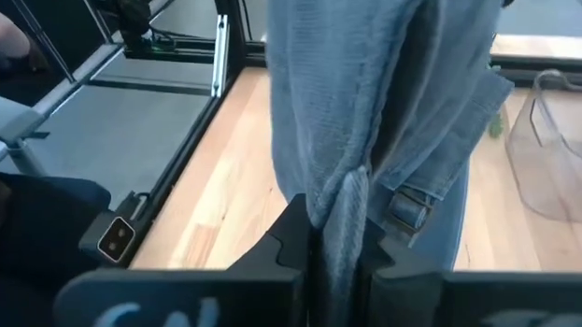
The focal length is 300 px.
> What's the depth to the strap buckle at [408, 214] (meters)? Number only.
0.126
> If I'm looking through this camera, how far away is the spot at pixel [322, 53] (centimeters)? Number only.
7.9
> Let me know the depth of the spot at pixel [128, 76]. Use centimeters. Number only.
230.8
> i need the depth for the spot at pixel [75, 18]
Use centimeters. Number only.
237.9
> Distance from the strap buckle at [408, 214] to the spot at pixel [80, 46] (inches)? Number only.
121.5
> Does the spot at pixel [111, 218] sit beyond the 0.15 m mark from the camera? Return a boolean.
true
